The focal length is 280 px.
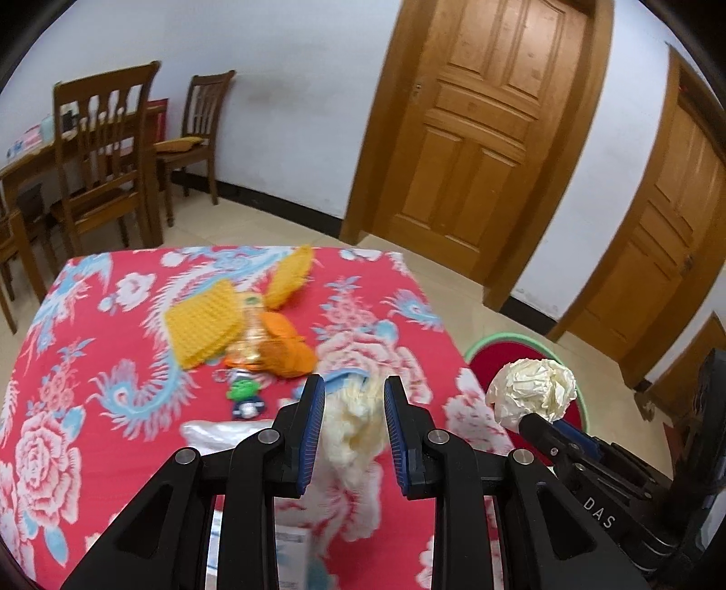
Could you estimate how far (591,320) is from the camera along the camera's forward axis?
134.2cm

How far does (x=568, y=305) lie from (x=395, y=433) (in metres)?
1.617

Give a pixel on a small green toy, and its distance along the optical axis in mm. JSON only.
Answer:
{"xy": [245, 390], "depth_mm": 212}

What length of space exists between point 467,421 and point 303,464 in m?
0.237

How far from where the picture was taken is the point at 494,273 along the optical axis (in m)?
1.461

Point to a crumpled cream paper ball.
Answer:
(351, 431)

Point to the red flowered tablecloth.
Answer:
(90,408)

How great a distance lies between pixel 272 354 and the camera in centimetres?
22.3

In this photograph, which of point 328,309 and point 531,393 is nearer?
point 531,393

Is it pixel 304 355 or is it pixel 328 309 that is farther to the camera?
pixel 328 309

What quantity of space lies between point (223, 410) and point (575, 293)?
1.609 metres

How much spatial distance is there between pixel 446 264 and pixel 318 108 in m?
1.162

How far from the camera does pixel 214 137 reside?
1.331m

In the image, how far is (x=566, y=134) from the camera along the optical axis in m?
0.829

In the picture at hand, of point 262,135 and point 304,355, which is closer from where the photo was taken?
point 304,355

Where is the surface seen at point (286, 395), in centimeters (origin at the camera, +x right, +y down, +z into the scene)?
(-6.3, 7.6, 23.8)

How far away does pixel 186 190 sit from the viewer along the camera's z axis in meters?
1.671

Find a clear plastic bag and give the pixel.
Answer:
(218,431)

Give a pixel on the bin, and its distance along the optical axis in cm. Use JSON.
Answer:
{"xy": [481, 358], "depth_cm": 41.1}

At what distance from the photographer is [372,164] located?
4.130 feet

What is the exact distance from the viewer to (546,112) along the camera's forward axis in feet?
2.934

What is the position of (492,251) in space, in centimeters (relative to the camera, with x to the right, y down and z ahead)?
(78.9, -34.3, 146.2)
